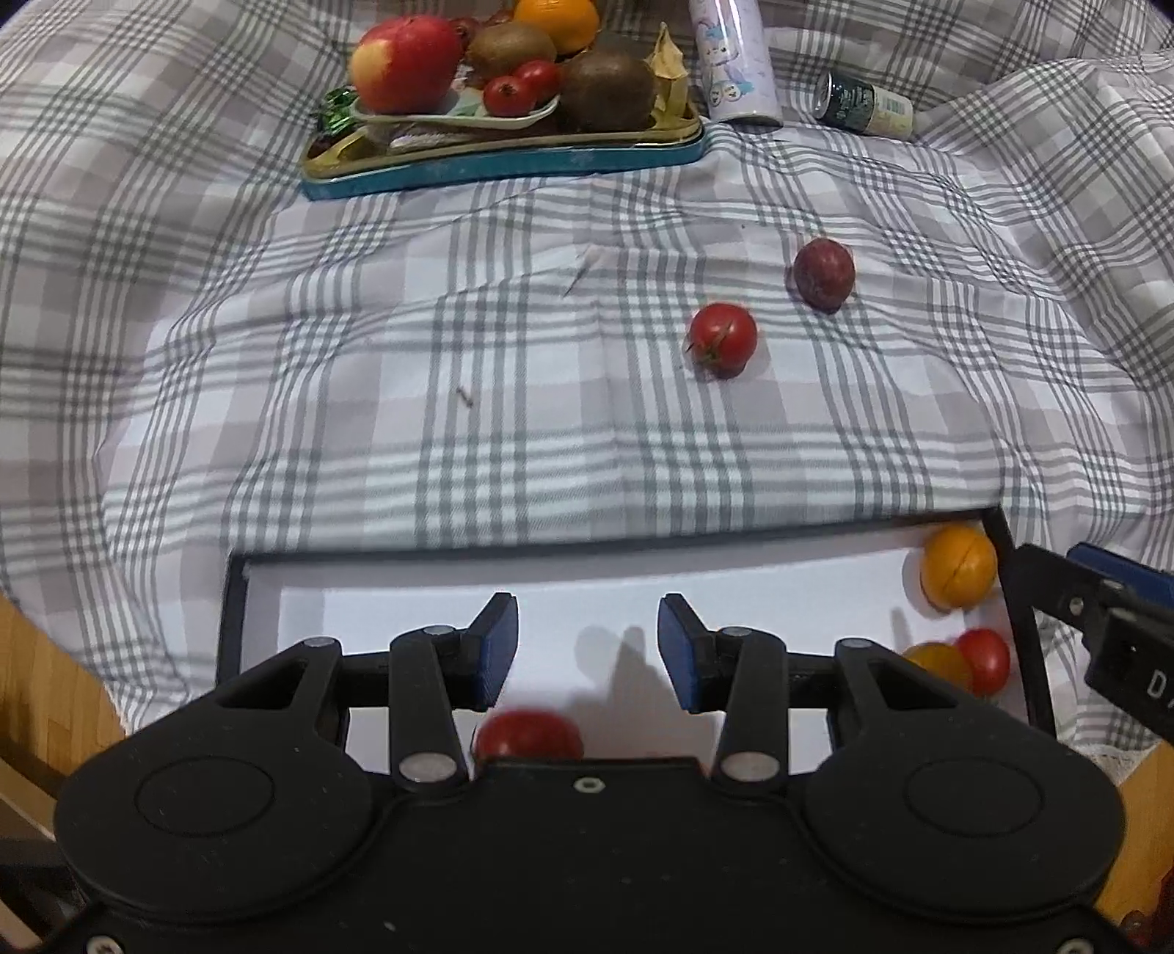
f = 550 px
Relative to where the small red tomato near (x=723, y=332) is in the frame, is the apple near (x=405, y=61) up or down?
up
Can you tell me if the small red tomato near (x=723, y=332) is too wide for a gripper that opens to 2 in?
No
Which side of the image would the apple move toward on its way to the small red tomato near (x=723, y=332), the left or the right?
right
